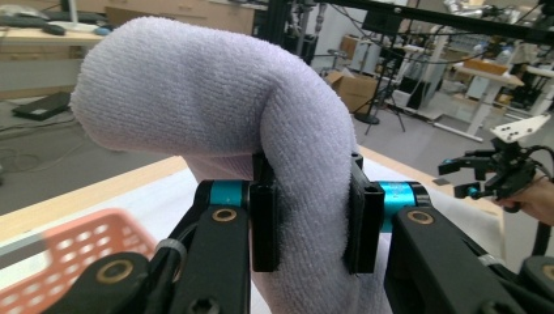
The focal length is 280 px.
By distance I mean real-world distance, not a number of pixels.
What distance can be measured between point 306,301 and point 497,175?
54.4 centimetres

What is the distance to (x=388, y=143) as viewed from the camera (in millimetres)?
2499

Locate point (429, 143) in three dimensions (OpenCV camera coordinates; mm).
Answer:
(1443, -130, 2683)

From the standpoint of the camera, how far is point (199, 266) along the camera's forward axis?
0.054m

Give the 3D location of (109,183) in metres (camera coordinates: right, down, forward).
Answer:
(-0.277, 0.044, 0.464)

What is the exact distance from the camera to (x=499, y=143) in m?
0.492

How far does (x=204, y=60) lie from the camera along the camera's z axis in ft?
0.277

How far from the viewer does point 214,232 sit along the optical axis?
0.064m

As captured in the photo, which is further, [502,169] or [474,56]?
[474,56]

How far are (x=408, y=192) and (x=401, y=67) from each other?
13.936 feet

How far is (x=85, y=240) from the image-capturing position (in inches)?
10.52

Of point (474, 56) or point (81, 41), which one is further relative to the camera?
point (474, 56)

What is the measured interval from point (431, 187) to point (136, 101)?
2.187 ft

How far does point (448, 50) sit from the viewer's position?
3.550 metres

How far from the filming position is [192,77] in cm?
9.2

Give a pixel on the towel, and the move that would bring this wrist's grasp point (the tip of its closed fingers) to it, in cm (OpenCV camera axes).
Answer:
(261, 123), offset (-1.4, -1.7, -2.9)

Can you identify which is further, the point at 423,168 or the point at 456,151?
the point at 456,151

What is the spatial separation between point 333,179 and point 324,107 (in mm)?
22
